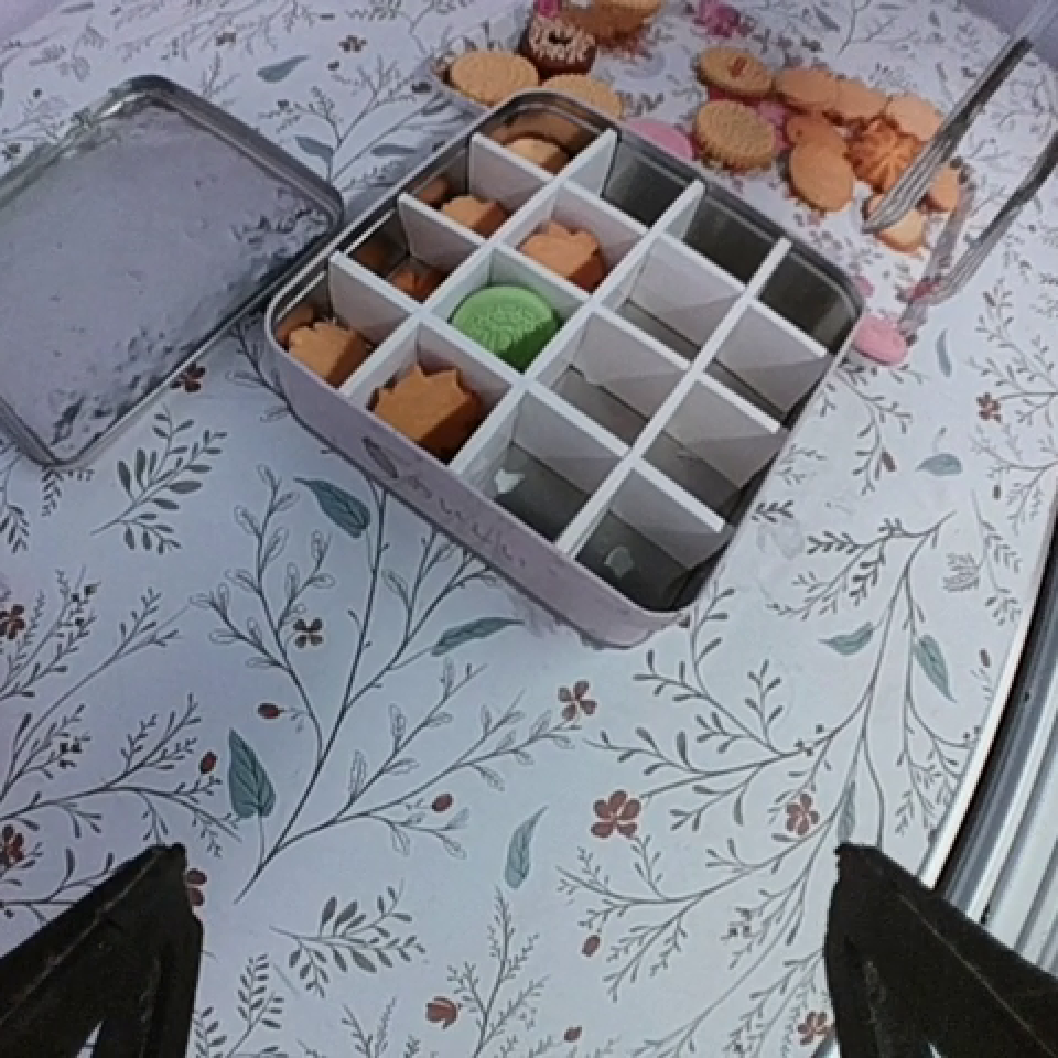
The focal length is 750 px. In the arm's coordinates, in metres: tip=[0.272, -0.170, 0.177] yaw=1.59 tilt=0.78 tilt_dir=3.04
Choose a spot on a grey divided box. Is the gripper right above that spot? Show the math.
Grey divided box: pixel (607, 479)
Going straight down, the gripper lands at: (455, 815)
Offset right in the image ≈ 0.046 m
Offset up in the image ≈ 0.111 m
Image right, in the arm's axes = (cos(yaw), sin(yaw)) = (cos(1.59), sin(1.59)) = (-0.019, 1.000)
Image up, in the arm's axes = (-sin(yaw), cos(yaw)) = (-1.000, -0.019)
Move = offset right × image right + offset up × image up = 0.046 × (-0.019, 1.000) + 0.111 × (-1.000, -0.019) = (-0.112, 0.044) m
Target = tip + move = (0.272, -0.170) + (-0.112, 0.044) = (0.160, -0.126) m
Distance to move = √((-0.112)² + 0.044²) = 0.120 m
Lined up (within 0.02 m)? 0.120 ≥ 0.02, so no
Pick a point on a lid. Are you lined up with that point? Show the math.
Lid: pixel (142, 232)
Going straight down, the gripper lands at: (455, 815)
Offset right in the image ≈ -0.159 m
Offset up in the image ≈ 0.252 m
Image right, in the arm's axes = (cos(yaw), sin(yaw)) = (cos(1.59), sin(1.59)) = (-0.019, 1.000)
Image up, in the arm's axes = (-sin(yaw), cos(yaw)) = (-1.000, -0.019)
Move = offset right × image right + offset up × image up = -0.159 × (-0.019, 1.000) + 0.252 × (-1.000, -0.019) = (-0.249, -0.164) m
Target = tip + move = (0.272, -0.170) + (-0.249, -0.164) = (0.023, -0.334) m
Distance to move = √((-0.249)² + (-0.164)²) = 0.298 m
Lined up (within 0.02 m)? 0.298 ≥ 0.02, so no
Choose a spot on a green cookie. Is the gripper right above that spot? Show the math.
Green cookie: pixel (508, 320)
Going straight down, the gripper lands at: (455, 815)
Offset right in the image ≈ 0.015 m
Offset up in the image ≈ 0.180 m
Image right, in the arm's axes = (cos(yaw), sin(yaw)) = (cos(1.59), sin(1.59)) = (-0.019, 1.000)
Image up, in the arm's axes = (-sin(yaw), cos(yaw)) = (-1.000, -0.019)
Move = offset right × image right + offset up × image up = 0.015 × (-0.019, 1.000) + 0.180 × (-1.000, -0.019) = (-0.180, 0.012) m
Target = tip + move = (0.272, -0.170) + (-0.180, 0.012) = (0.092, -0.158) m
Distance to move = √((-0.180)² + 0.012²) = 0.180 m
Lined up (within 0.02 m)? 0.180 ≥ 0.02, so no
